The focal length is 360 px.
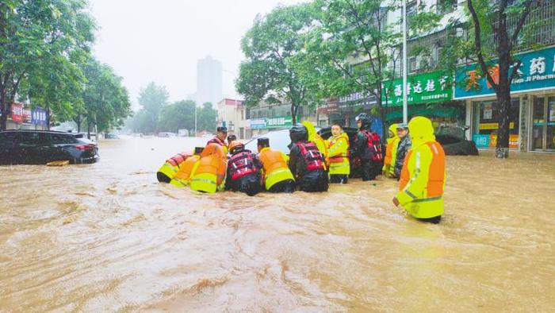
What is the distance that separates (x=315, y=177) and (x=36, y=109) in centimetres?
3107

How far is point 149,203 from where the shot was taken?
5.36 meters

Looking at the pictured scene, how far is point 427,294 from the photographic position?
2406 mm

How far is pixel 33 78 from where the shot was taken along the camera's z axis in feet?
45.3

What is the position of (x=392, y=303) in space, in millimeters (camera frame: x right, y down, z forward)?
(736, 940, 2285)

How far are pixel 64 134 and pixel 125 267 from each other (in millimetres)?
10930

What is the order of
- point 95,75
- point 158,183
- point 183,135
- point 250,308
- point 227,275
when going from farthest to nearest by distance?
point 183,135 > point 95,75 > point 158,183 > point 227,275 > point 250,308

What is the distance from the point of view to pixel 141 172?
32.4 feet

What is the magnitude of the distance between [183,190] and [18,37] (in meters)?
10.6

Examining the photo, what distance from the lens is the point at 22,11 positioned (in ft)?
41.8

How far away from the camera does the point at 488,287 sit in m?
2.54

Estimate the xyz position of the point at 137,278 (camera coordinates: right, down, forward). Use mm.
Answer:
(-1036, 901, 2635)

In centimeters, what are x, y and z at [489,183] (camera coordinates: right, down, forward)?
(446, 58, 748)

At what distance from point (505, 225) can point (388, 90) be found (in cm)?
1216

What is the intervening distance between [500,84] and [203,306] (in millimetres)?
13020

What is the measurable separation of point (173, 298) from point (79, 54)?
16.1m

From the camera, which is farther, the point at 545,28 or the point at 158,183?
the point at 545,28

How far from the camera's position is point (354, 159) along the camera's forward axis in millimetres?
8297

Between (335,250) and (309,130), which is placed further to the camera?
(309,130)

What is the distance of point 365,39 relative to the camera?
16.0 m

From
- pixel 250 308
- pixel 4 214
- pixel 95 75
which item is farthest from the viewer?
pixel 95 75

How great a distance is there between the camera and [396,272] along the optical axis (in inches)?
111

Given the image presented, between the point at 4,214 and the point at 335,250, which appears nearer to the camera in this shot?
the point at 335,250
